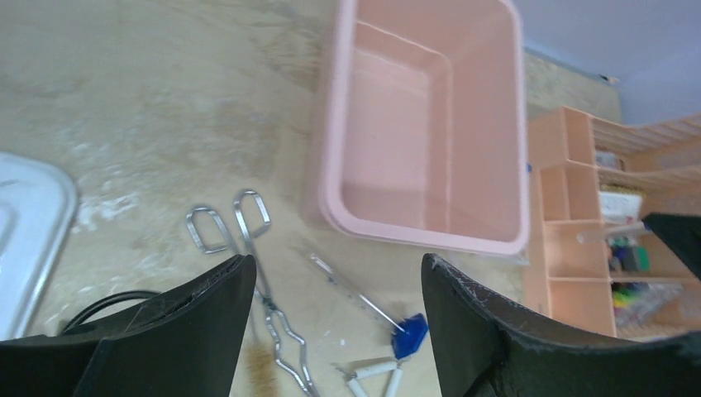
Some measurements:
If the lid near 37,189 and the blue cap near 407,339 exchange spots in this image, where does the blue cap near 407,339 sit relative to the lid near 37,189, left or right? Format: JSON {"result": "left"}
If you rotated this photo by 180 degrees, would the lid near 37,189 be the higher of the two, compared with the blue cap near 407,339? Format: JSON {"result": "no"}
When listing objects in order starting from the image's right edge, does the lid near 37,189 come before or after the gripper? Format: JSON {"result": "after"}
